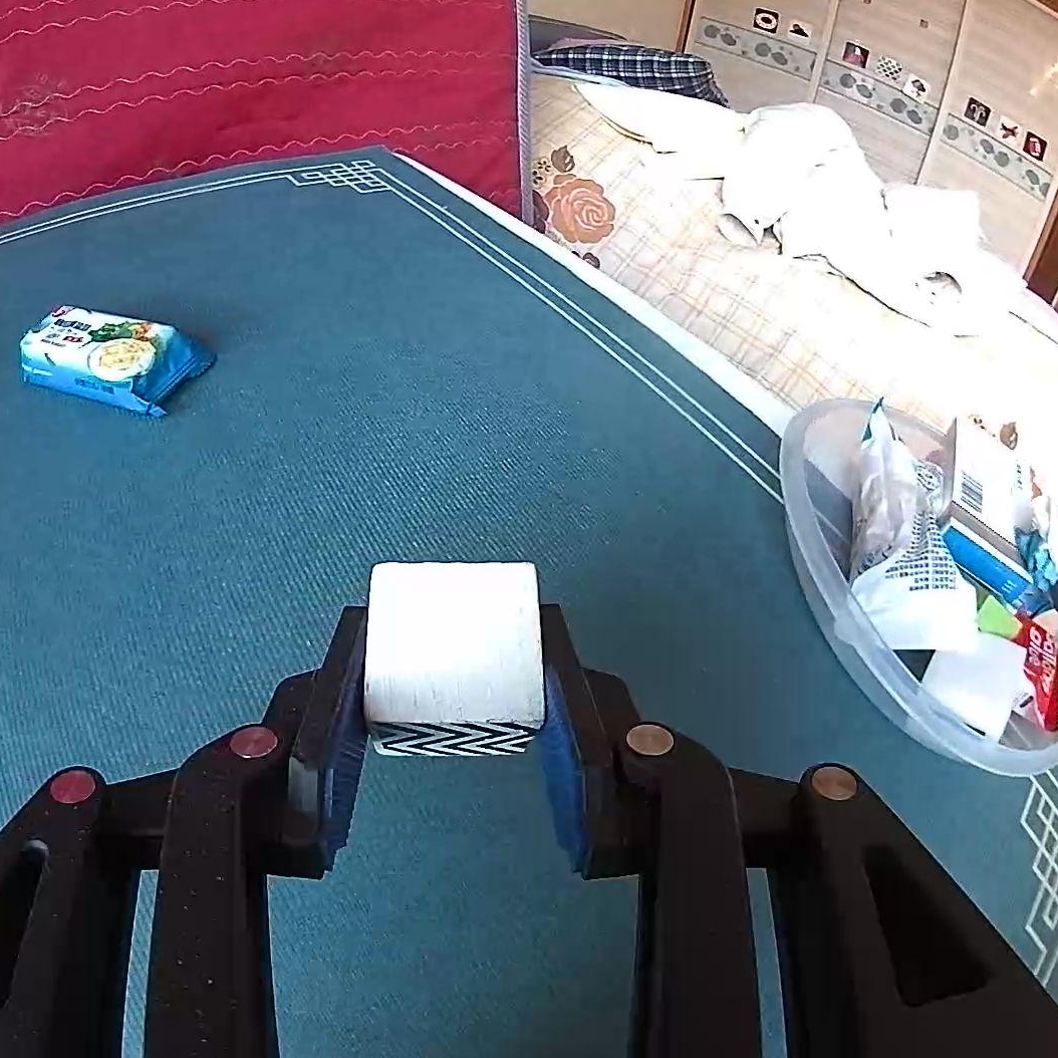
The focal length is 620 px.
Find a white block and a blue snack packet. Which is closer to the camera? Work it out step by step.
White block: at (455, 633), depth ≈ 10.7 cm
Blue snack packet: at (120, 361), depth ≈ 24.1 cm
Depths: 10.7 < 24.1
Answer: white block
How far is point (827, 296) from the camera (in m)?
0.85
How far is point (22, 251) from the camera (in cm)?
33.9
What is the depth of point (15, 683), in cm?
15.8
